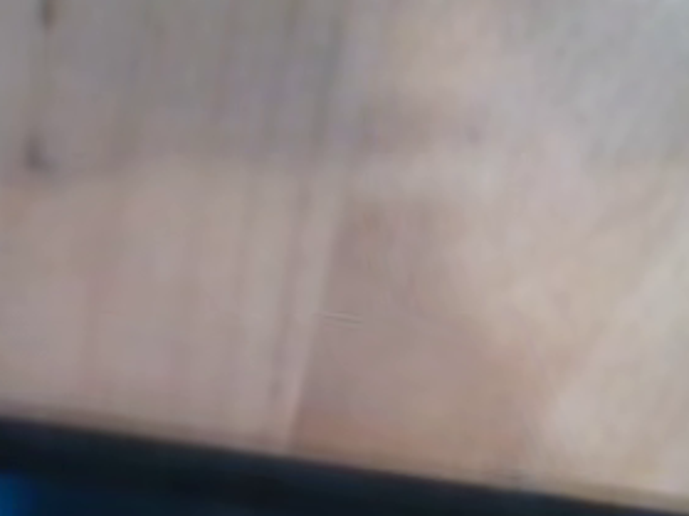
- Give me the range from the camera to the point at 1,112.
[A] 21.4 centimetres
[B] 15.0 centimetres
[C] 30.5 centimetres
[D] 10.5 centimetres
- [D] 10.5 centimetres
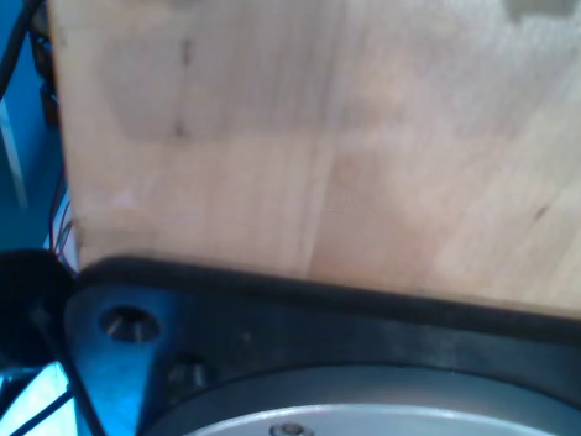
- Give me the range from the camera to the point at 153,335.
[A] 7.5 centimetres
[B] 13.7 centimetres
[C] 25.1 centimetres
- [B] 13.7 centimetres
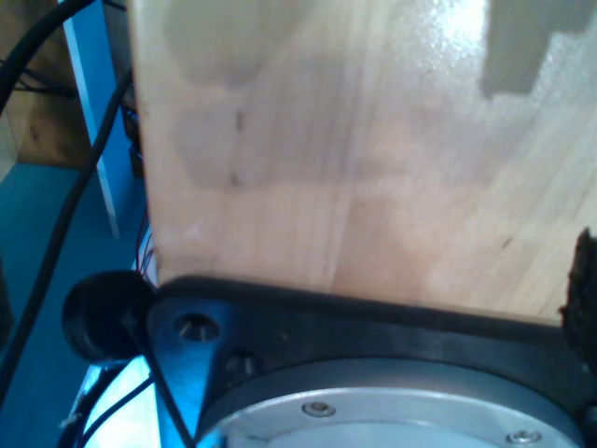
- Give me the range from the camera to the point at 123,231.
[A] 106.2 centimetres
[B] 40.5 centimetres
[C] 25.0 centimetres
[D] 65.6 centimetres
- [A] 106.2 centimetres
